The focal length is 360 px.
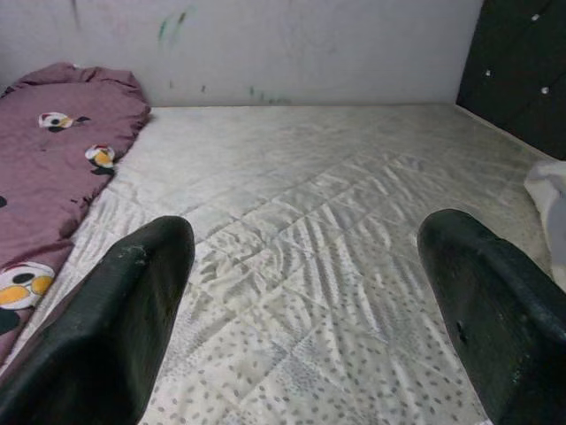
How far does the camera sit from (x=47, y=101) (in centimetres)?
109.5

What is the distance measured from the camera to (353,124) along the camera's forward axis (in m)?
1.21

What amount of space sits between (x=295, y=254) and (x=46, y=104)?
0.95 m

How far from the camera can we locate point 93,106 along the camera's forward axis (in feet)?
3.64

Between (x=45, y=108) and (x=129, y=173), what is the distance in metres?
0.44

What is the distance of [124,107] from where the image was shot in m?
1.12

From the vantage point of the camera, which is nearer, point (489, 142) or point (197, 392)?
point (197, 392)

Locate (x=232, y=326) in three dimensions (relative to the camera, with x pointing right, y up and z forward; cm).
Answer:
(-7.2, -15.7, 49.8)

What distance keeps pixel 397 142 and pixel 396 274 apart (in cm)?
59.6

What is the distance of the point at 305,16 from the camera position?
1.24 m

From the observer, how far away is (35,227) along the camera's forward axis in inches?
25.18

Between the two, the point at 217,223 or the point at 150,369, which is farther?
the point at 217,223

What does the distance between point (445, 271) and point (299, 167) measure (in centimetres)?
84.8

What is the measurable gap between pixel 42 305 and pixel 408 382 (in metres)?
0.51

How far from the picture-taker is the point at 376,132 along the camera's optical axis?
3.774 ft

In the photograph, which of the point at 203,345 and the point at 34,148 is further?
the point at 34,148

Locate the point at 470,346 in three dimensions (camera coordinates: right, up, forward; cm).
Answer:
(4.0, -2.9, 7.7)

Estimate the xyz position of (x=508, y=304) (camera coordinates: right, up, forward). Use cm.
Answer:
(4.0, -1.6, 6.4)

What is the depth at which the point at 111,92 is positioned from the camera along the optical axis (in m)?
1.15

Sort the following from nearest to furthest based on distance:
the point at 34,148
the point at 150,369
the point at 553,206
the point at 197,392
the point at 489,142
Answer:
1. the point at 150,369
2. the point at 197,392
3. the point at 553,206
4. the point at 34,148
5. the point at 489,142

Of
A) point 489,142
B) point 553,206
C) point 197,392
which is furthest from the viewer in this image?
point 489,142

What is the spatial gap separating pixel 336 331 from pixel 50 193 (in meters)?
0.65

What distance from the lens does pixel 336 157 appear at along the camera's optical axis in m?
0.98
